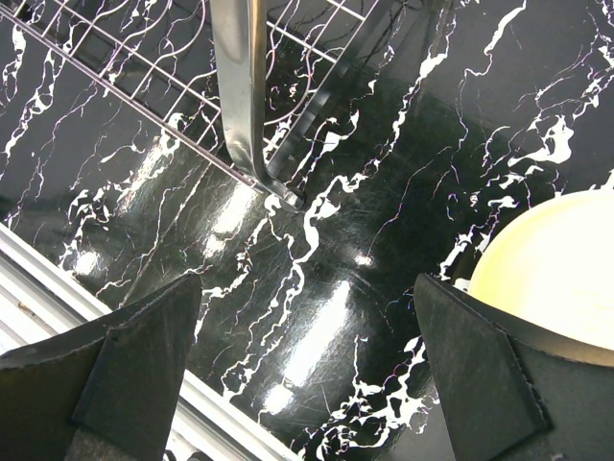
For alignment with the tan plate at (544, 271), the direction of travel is right.
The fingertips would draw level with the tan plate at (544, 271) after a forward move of 8.6 cm.
